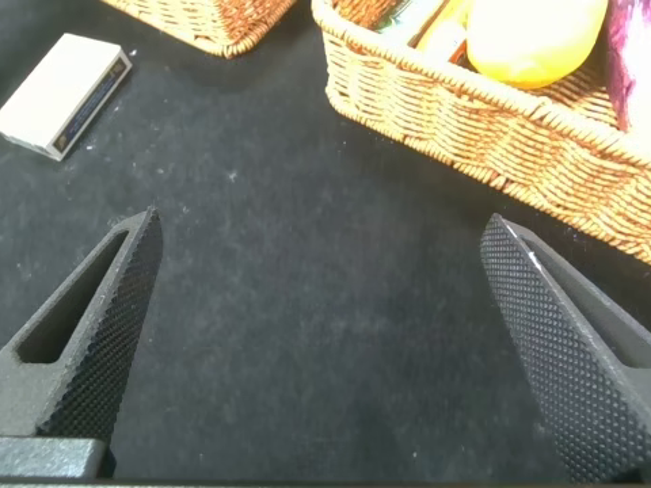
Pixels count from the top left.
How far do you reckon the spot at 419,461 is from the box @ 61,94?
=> 32.5 centimeters.
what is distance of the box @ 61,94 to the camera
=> 30.0 centimeters.
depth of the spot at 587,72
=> 26.5 centimeters.
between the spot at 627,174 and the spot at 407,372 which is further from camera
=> The spot at 407,372.
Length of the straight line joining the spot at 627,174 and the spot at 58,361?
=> 20.9 centimeters.
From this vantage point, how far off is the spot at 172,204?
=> 27.2 centimeters.
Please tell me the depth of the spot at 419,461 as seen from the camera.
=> 19.9 centimeters.
